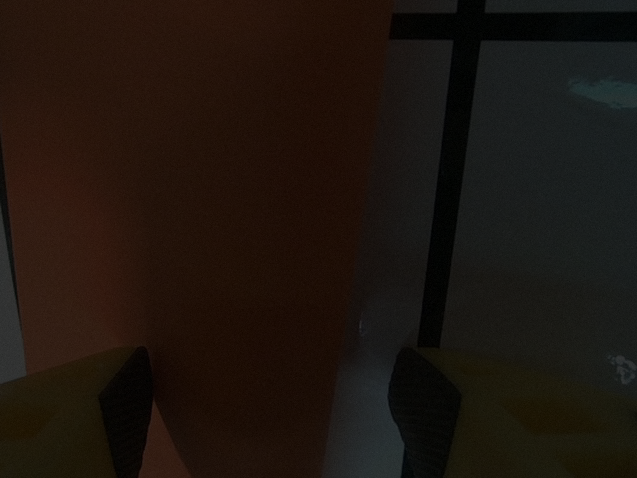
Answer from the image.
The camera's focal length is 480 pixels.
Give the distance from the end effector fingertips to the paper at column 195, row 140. About 5 centimeters
